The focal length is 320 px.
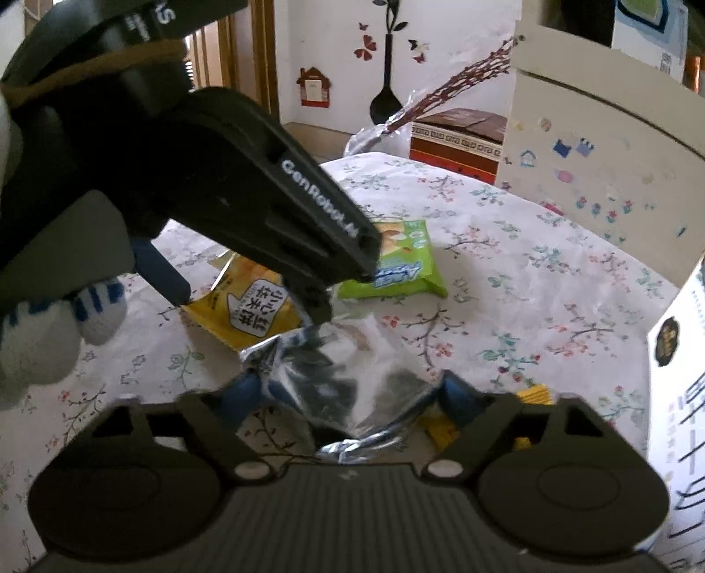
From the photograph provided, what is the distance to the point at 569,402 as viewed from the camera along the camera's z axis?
73 millimetres

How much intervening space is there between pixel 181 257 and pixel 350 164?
23.2cm

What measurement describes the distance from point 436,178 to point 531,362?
0.24m

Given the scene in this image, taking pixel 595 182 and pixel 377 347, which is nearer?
pixel 377 347

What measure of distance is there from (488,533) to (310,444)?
89 mm

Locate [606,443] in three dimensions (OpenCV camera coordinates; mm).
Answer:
(59, 34, 52)

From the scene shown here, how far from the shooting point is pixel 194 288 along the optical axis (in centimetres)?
20.7

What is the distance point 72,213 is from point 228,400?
0.08 meters

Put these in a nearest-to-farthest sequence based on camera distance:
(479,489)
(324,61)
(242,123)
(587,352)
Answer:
1. (479,489)
2. (242,123)
3. (587,352)
4. (324,61)

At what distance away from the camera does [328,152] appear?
1.10 meters

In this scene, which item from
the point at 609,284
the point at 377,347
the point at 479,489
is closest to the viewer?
the point at 479,489

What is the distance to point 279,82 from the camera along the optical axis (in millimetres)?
1005

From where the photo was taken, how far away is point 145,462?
5.1cm

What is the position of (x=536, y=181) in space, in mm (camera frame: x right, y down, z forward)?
(196, -119, 287)

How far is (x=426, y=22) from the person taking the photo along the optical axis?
2.007ft

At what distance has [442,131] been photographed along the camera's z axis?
1.624ft

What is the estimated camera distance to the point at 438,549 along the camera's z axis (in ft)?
0.12

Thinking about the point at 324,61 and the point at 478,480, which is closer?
the point at 478,480

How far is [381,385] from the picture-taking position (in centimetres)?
12.1

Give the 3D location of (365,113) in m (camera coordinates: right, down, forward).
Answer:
(0.053, -0.570, 0.920)

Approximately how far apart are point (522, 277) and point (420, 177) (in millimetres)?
173

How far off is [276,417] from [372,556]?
0.349 feet

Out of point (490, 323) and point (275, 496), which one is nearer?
point (275, 496)
